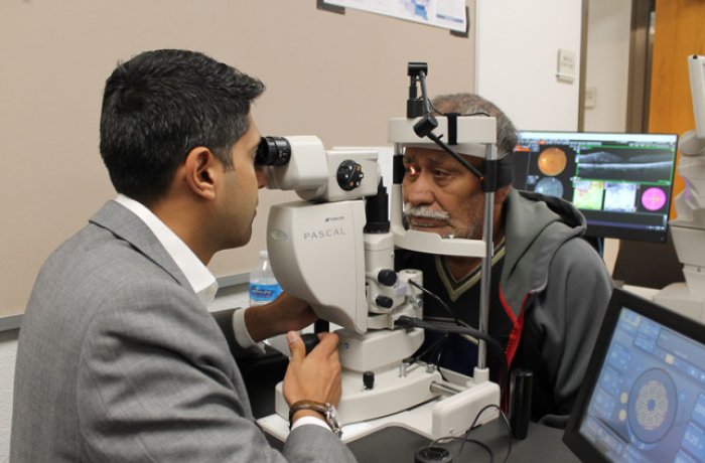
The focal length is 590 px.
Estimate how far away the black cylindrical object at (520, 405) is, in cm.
101.0
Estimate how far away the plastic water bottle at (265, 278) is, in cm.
166.9
